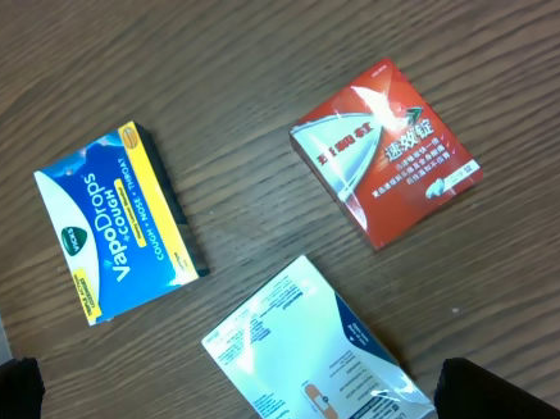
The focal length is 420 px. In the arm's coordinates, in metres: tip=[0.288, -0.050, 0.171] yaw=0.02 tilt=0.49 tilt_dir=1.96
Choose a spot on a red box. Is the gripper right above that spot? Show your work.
Red box: at (383, 151)
Where the gripper would land: (282, 297)
Offset right in the picture ≈ 0.057 m
Offset up in the picture ≈ 0.083 m
Picture right, in the arm's axes = (cos(yaw), sin(yaw)) = (cos(0.02), sin(0.02)) = (1.000, 0.020)
Picture up, in the arm's axes = (-sin(yaw), cos(yaw)) = (-0.020, 1.000)
Move = offset right * picture right + offset up * picture up = 0.057 * (1.000, 0.020) + 0.083 * (-0.020, 1.000) = (0.055, 0.084) m
Goal = tip + move = (0.288, -0.050) + (0.055, 0.084) = (0.343, 0.034) m
Length of the move = sqrt(0.055^2 + 0.084^2) = 0.100 m
Lined up (within 0.02 m)? 0.100 >= 0.02, so no
